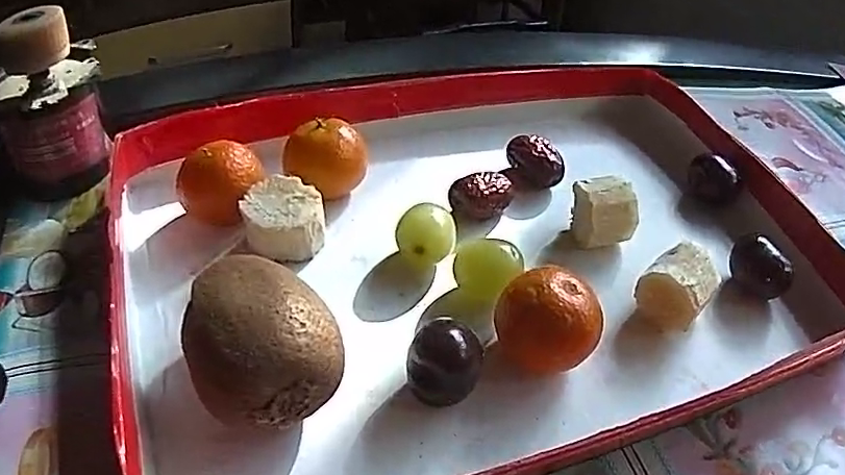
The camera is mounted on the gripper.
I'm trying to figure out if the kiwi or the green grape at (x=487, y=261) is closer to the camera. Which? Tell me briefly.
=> the kiwi
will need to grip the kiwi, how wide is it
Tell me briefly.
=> Best guess: 4.8 cm.
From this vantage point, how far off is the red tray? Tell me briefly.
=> Looks like 19.5 cm.
